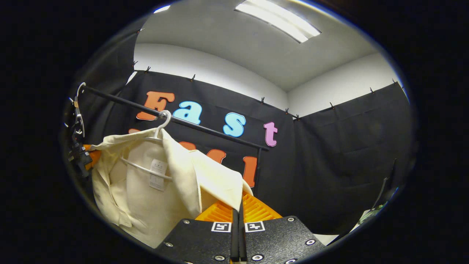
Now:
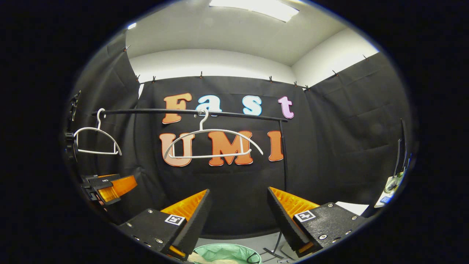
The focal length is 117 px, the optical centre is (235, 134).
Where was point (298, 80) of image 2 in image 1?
[290, 108]
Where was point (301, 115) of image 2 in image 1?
[284, 145]
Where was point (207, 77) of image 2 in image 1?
[198, 82]
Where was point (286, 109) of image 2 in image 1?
[269, 136]
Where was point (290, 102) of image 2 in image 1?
[276, 130]
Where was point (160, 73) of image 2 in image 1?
[156, 65]
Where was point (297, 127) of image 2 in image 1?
[276, 157]
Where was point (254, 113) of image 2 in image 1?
[234, 133]
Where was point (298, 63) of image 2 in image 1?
[296, 90]
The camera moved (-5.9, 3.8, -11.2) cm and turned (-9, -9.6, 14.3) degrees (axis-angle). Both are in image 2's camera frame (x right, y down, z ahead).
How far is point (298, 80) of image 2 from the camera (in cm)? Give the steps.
Same point in image 1: (290, 108)
Lens distortion: too large to triangulate
Depth ~ 213.0 cm
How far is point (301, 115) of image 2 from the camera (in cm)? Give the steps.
Same point in image 1: (284, 145)
Lens distortion: too large to triangulate
Depth ~ 125.3 cm
